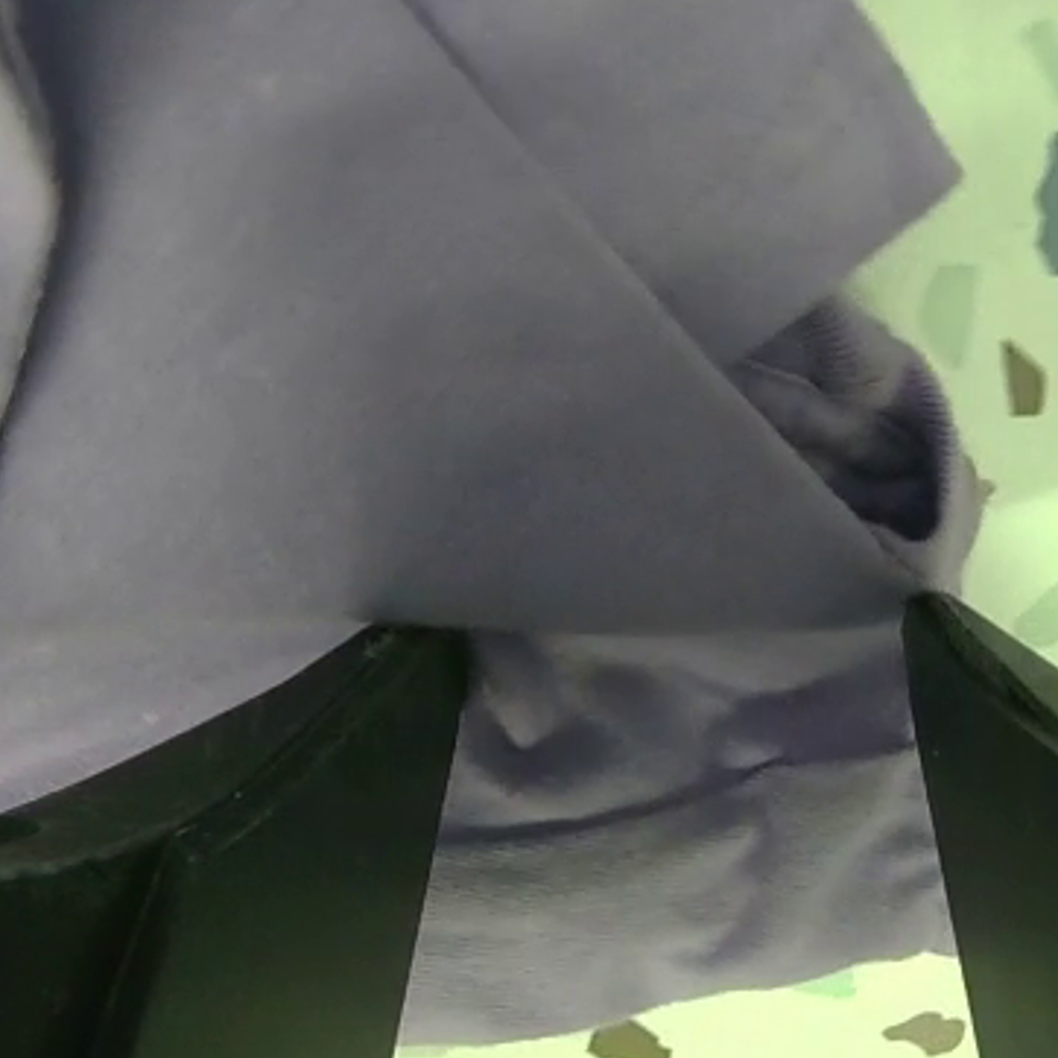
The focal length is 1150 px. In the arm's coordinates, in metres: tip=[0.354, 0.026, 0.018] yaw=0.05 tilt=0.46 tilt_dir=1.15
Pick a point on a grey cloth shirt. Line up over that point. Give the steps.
Grey cloth shirt: pixel (308, 194)
Where the gripper would land: (679, 613)
Gap right in the image: about -0.039 m
Gap up in the image: about 0.056 m
Image right, in the arm's axes = (cos(yaw), sin(yaw)) = (cos(0.05), sin(0.05)) = (0.999, 0.050)
Image up, in the arm's axes = (-sin(yaw), cos(yaw)) = (-0.050, 0.999)
Move = gap right * image right + gap up * image up = -0.039 * (0.999, 0.050) + 0.056 * (-0.050, 0.999) = (-0.042, 0.054) m
Target = tip + move = (0.354, 0.026) + (-0.042, 0.054) = (0.312, 0.080) m
Length of the move = sqrt((-0.042)^2 + 0.054^2) = 0.068 m
Lined up to begin with (within 0.02 m)? 0.068 >= 0.02, so no
